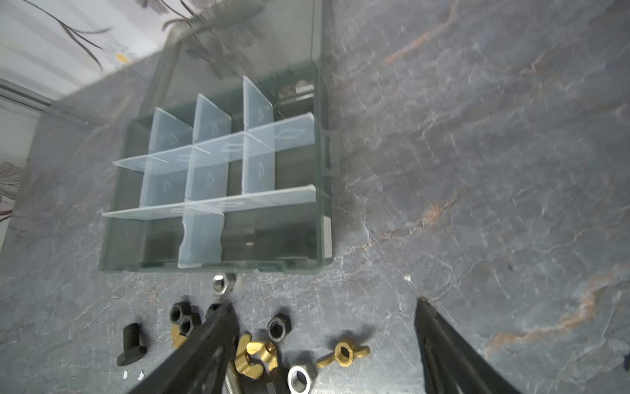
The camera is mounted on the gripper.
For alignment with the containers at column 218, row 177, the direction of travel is left.
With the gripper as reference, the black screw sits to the left.
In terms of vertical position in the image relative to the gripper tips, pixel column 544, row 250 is further up.
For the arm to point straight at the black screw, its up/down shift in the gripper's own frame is 19.9 centimeters down.
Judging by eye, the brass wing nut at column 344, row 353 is 20.4 centimeters from the camera.
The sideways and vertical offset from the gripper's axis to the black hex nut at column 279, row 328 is 4.6 centimeters to the left and 13.5 centimeters down.
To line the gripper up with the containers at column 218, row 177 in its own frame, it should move 13.5 centimeters to the left and 2.5 centimeters down.
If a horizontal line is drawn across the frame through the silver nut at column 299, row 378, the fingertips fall above it.
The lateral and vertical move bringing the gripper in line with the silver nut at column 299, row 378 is 2.4 centimeters to the left and 16.0 centimeters down.
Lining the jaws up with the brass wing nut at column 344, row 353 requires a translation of 1.8 centimeters to the right and 12.7 centimeters down.
